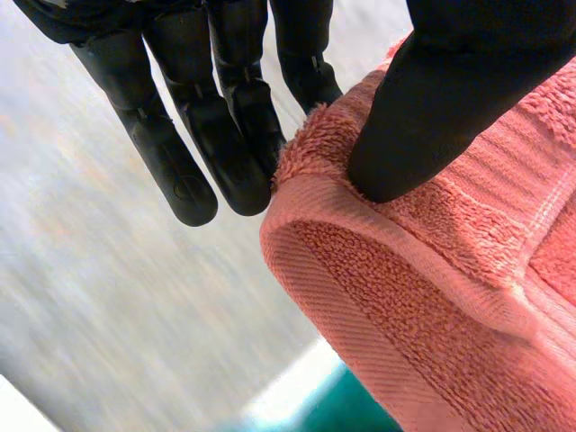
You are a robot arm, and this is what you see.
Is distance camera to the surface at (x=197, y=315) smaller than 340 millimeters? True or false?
False.

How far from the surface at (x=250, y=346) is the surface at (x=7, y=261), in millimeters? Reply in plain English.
Roughly 369 millimeters.

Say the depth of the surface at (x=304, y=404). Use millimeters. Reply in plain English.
522 millimeters.

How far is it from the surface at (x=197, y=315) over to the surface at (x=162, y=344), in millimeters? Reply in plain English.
Roughly 66 millimeters in a straight line.

